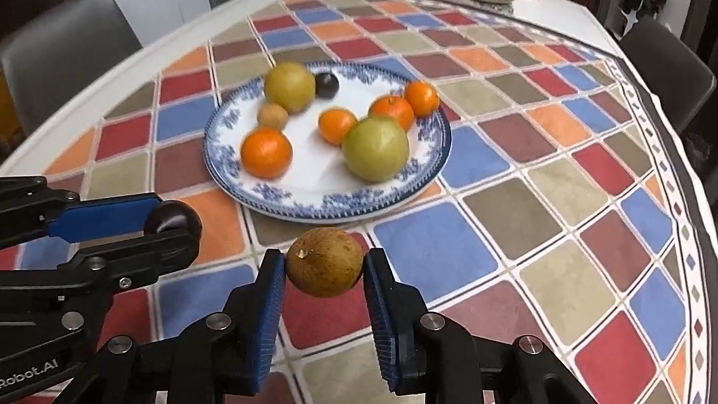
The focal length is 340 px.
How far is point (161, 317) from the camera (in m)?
0.18
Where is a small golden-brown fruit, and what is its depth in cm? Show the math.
Position in the image: (323, 263)
Opposite edges: (285, 262), (362, 262)
Apparent span = 362 - 285 = 77 px
Actual span: about 2.7 cm
Distance from the camera = focal length * actual span / apparent span = 340 * 2.7 / 77 = 11.9 cm
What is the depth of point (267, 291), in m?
0.09
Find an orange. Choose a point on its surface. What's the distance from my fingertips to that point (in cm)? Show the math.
Where the fingertips would meet: at (327, 261), depth: about 12.9 cm
Orange: at (266, 150), depth: about 24.1 cm
Forward = object depth - fingertip depth = 24.1 - 12.9 = 11.2 cm
Right of the fingertips: about -4.4 cm
Down from the fingertips: about -4.9 cm
Straight-line distance = sqrt(forward^2 + right^2 + down^2) = sqrt(11.2^2 + (-4.4)^2 + (-4.9)^2) = 13.0 cm
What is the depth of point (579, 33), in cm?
54.5
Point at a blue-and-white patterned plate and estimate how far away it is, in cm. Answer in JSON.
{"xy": [317, 190], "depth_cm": 24.8}
